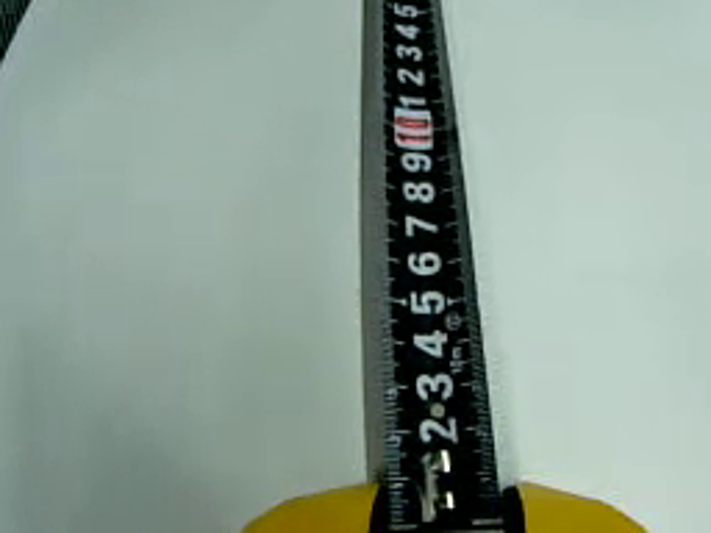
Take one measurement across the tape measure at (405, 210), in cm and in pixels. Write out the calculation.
Actual size: about 2.7 cm
Edge pixels: (364, 215), (466, 204)
Size in the image = sqrt((466 - 364)^2 + (215 - 204)^2) = 103 px
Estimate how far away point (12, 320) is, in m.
0.136
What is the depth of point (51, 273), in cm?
14.5
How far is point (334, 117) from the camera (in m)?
0.175
